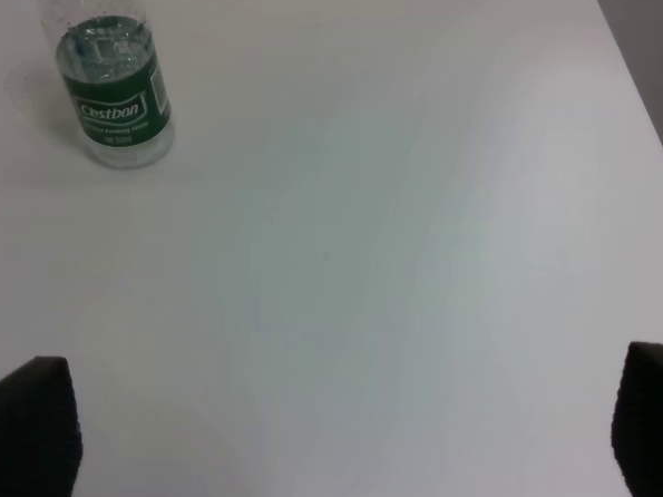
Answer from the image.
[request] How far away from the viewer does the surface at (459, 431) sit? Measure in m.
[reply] 0.355
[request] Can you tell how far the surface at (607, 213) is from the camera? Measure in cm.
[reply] 46.0
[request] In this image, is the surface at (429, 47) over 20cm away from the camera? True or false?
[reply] true
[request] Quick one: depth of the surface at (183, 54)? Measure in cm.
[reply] 50.9
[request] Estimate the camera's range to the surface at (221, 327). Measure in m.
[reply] 0.377
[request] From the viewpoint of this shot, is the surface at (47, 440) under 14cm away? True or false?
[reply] true
